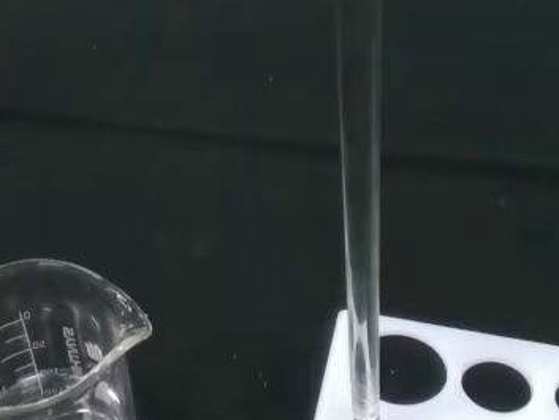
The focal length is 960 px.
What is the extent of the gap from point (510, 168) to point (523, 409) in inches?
9.61

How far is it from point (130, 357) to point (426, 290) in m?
0.143

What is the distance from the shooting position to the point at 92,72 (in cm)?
60.5

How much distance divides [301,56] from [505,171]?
0.516 feet

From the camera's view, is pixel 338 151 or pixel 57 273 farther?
pixel 338 151

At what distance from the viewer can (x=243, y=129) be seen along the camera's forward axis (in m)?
0.561

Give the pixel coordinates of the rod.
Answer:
(355, 100)

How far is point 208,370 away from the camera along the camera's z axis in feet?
1.420

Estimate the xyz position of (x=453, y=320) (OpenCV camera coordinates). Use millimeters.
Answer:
(80, 51, 455)

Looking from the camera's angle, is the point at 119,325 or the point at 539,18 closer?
the point at 119,325

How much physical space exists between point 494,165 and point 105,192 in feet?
0.698

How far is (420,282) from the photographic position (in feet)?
1.550

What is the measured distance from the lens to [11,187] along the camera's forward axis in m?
0.523

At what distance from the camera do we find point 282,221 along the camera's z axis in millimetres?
504

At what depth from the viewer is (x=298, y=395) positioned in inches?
16.67

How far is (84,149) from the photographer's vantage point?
54.7 cm

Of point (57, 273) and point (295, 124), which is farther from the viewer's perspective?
point (295, 124)

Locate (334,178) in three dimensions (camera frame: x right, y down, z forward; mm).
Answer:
(30, -17, 529)
